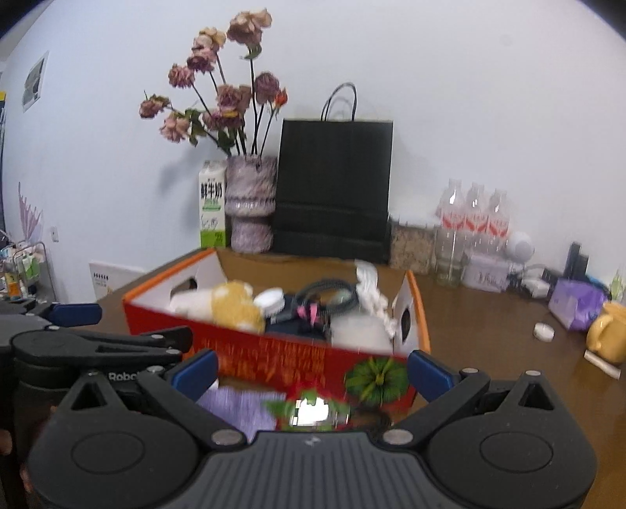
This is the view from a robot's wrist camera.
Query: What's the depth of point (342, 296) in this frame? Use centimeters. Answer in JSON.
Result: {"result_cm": 38.5}
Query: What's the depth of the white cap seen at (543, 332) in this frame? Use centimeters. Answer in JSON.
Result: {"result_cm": 36.8}
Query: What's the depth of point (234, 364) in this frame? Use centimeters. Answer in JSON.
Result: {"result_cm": 26.8}
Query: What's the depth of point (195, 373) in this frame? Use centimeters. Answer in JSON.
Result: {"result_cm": 10.5}
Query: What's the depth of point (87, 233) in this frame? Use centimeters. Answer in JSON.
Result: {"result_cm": 100.3}
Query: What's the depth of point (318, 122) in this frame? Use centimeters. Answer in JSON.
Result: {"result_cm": 56.6}
